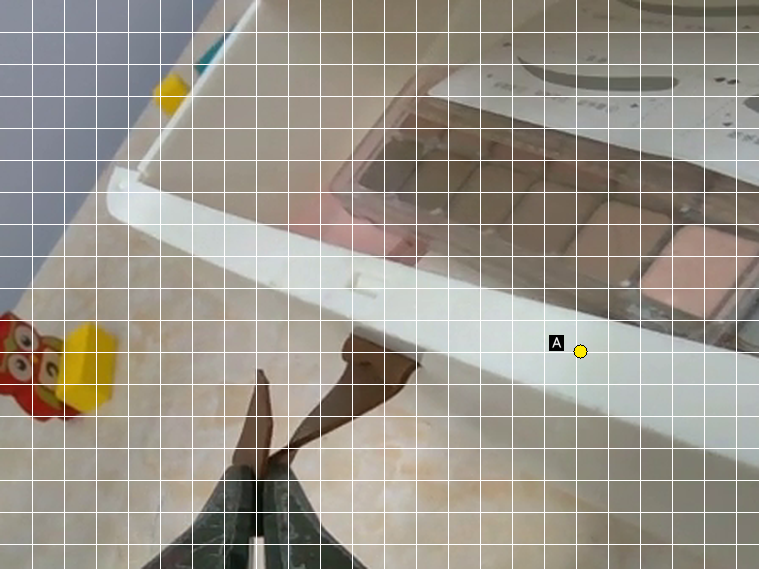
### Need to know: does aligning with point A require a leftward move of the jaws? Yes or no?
no

